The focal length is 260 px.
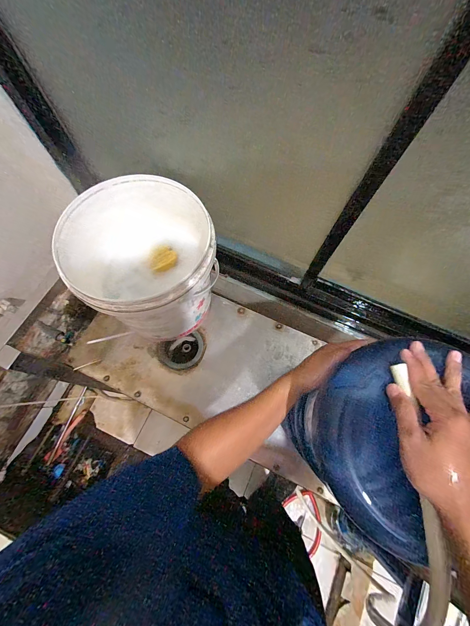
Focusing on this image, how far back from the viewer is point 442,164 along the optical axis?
29.86 inches

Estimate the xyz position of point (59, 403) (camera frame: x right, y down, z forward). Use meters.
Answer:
(-0.858, 0.443, 1.284)

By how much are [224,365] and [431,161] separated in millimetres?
846

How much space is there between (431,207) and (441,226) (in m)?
0.069

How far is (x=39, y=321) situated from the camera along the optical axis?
1.018m

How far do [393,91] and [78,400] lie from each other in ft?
5.325

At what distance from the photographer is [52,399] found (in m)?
1.226

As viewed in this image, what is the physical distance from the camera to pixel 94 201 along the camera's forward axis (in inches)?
22.29

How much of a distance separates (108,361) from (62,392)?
75.6cm

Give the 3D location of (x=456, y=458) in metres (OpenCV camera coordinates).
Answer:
(0.220, 0.145, 0.261)

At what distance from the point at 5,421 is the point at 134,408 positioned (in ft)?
1.598

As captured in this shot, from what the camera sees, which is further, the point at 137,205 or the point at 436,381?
the point at 137,205

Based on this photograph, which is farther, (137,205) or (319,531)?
(319,531)

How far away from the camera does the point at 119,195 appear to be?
592 millimetres

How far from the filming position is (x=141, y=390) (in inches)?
27.69

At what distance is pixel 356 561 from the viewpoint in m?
1.109

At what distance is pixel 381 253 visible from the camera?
3.124 feet

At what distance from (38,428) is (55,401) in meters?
0.140

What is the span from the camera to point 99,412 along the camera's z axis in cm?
130.7

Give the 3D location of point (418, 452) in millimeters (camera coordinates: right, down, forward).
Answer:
(189, 143, 269)

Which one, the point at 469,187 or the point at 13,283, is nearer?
the point at 469,187

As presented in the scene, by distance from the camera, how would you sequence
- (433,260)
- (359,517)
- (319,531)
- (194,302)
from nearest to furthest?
(359,517), (194,302), (433,260), (319,531)

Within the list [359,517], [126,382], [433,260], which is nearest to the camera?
[359,517]
